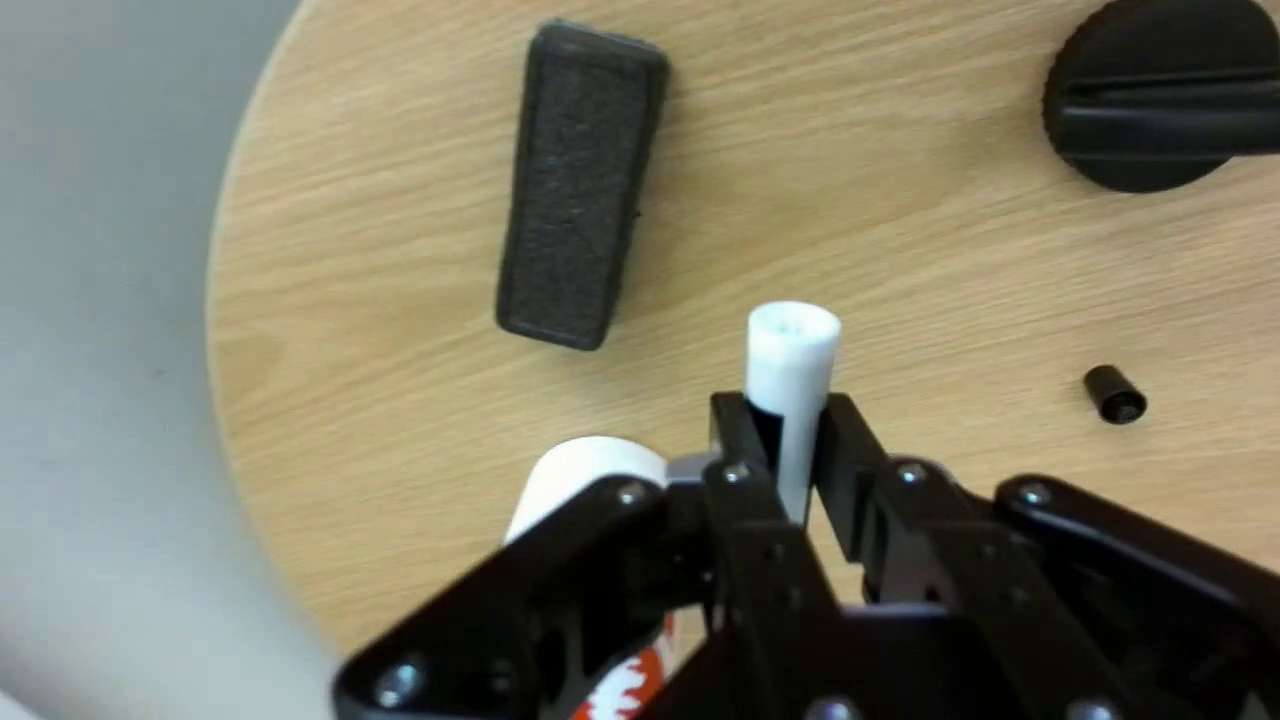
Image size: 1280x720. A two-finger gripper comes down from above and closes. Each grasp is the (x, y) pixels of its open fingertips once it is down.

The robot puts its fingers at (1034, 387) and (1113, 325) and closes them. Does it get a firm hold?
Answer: No

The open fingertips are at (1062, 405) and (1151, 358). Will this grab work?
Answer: Yes

